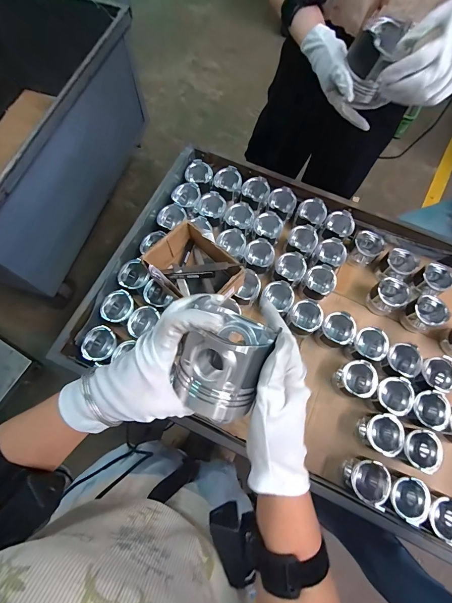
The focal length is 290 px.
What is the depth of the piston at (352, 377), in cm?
73.9
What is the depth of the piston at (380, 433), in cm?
69.9
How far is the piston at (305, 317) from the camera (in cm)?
78.9
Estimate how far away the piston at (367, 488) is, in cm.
66.9
